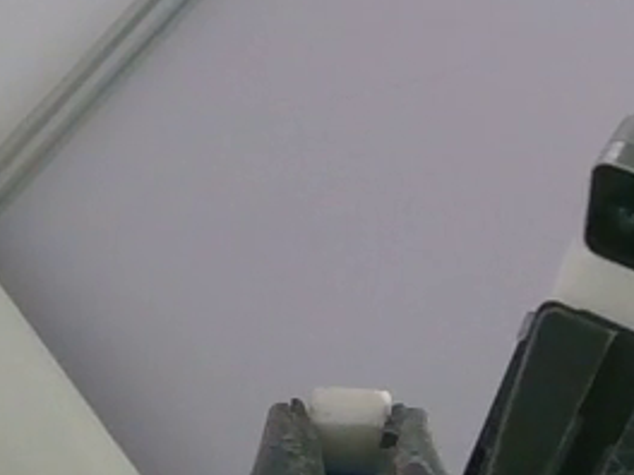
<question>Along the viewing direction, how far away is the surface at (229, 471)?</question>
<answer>around 840 mm</answer>
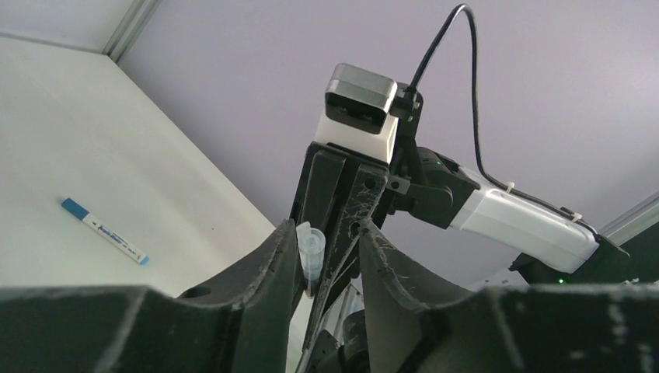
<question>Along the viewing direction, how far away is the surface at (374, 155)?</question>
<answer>around 243 mm</answer>
